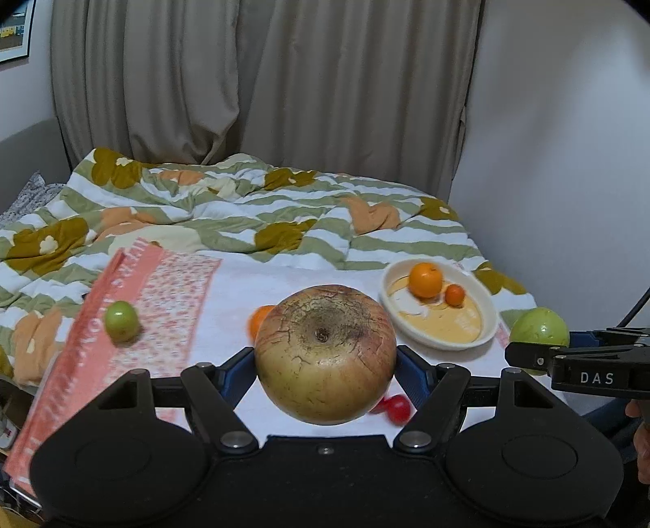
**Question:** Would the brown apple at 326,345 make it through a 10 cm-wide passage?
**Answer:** yes

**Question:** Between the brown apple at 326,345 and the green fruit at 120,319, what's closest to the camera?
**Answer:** the brown apple

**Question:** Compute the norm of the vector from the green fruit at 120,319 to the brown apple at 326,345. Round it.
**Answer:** 32 cm

